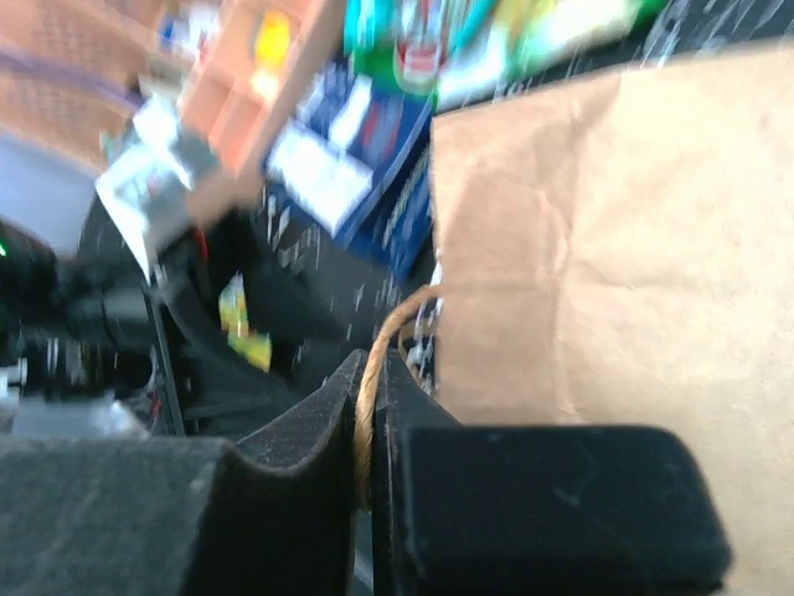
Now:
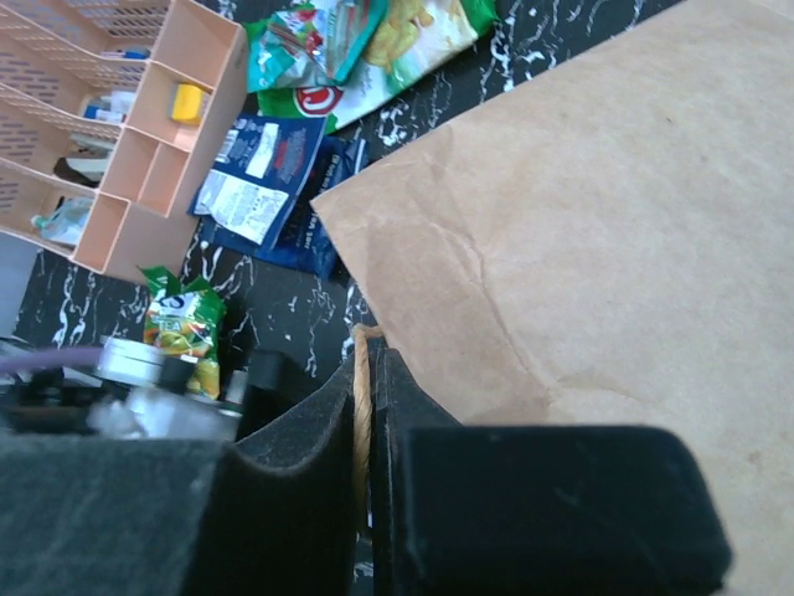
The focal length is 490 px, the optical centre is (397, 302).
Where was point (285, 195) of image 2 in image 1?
[370, 174]
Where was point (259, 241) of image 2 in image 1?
[332, 222]
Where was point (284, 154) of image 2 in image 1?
[375, 122]
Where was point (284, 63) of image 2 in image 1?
[389, 4]
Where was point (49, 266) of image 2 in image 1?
hidden
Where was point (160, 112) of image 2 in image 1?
[243, 39]
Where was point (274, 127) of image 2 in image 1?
[367, 85]
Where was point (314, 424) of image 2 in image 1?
on the gripper
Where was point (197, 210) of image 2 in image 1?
[269, 165]
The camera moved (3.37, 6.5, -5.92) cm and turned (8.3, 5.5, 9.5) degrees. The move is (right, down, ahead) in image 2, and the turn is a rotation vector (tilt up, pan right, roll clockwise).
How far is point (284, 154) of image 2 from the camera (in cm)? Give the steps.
Same point in image 1: (375, 122)
Lens distortion: small
Corrected for the turn = (375, 122) rotated by (-8.3, -5.5, -9.5) degrees = (307, 207)
Disparity in y = 207 - 154 = 53 px
Pixels from centre = 207 - 302 = -95 px
Depth = (focal length * move down - pixels from centre * move ahead) / disparity = (490 * 6.5 - (-95) * (-5.92)) / 53 = (3185 - 562.4) / 53 = 2622.6 / 53 = 49.5 cm
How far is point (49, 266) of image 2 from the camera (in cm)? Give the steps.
Same point in image 1: hidden, so can't triangulate
Depth: about 71.2 cm
